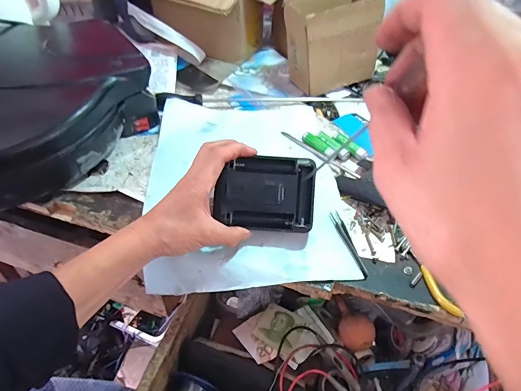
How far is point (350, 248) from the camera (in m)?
0.427
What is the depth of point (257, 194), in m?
0.397
